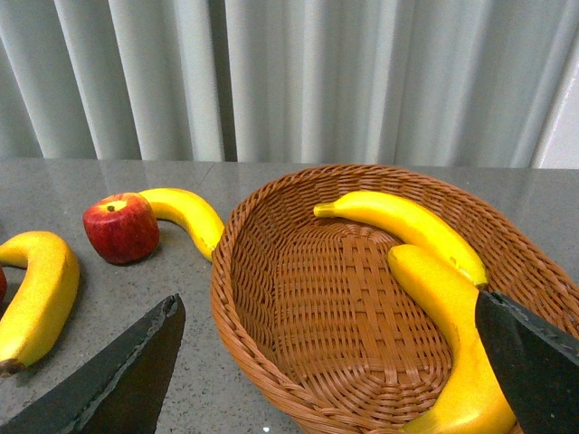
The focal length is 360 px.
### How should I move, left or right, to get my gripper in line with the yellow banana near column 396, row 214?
right

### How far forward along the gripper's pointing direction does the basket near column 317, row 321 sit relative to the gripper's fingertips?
13.7 cm

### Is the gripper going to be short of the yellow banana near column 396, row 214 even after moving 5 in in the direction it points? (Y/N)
Y

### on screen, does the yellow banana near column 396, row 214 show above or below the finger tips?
above

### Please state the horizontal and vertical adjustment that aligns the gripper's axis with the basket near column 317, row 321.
right 1.4 cm, down 14.7 cm

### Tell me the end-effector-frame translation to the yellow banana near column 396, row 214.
right 10.4 cm, down 11.5 cm, forward 25.8 cm

